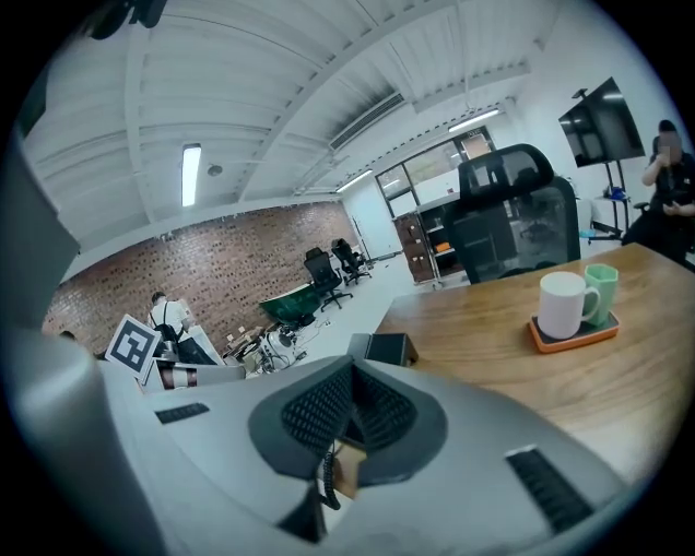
Pixel (x=444, y=220) or the phone at pixel (x=384, y=349), farther from camera?
pixel (x=444, y=220)
Pixel (x=320, y=244) or pixel (x=291, y=363), farther from camera?
pixel (x=320, y=244)
Pixel (x=381, y=223) or pixel (x=306, y=303), farther from camera?
pixel (x=381, y=223)
